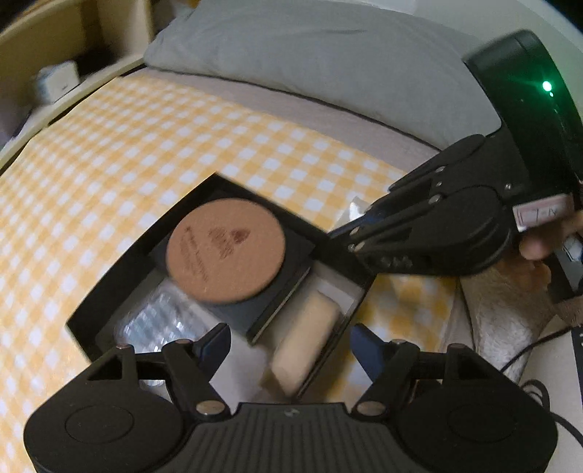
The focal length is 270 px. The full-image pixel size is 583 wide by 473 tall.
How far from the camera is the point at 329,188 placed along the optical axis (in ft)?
1.080

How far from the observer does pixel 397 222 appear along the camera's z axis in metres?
0.138

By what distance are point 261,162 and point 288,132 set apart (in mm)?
84

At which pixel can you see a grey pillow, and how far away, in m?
(310, 54), 0.383 m

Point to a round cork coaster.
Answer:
(226, 250)

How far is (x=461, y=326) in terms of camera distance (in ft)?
0.827

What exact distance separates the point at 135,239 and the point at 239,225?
0.139 meters

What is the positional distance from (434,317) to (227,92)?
503 mm

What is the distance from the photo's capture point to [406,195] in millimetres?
165

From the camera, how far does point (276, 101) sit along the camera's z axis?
0.433 m

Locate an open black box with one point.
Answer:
[143,250]

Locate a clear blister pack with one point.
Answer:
(160,312)

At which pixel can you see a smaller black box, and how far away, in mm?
[272, 302], 202 mm

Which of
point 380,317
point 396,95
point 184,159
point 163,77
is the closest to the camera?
point 380,317

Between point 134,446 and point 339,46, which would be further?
point 339,46

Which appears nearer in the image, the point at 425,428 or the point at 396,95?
the point at 425,428

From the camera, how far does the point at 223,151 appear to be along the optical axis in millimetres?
342

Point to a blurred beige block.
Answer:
(310, 327)

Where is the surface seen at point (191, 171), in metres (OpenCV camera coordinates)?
(-0.129, -0.121, 0.319)

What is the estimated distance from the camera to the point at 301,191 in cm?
32.2

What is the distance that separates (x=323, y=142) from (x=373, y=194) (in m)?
0.120

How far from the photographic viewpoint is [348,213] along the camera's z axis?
0.301 meters

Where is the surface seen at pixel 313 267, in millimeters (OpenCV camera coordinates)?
(20, 2, 260)
